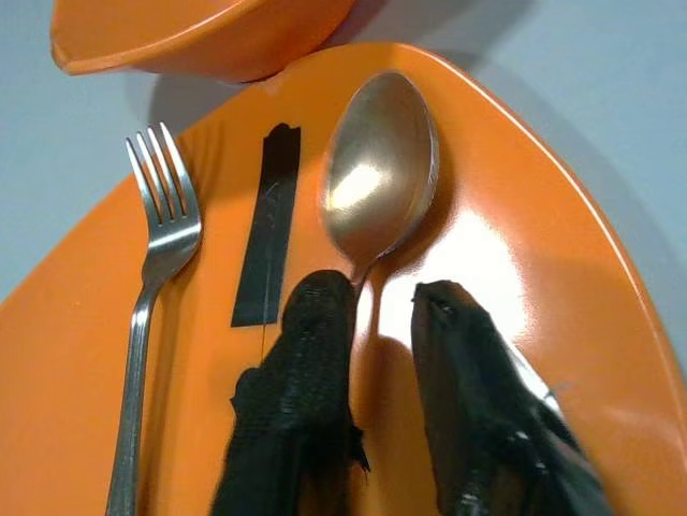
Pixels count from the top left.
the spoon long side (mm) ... 52
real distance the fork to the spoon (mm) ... 93
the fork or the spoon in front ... spoon
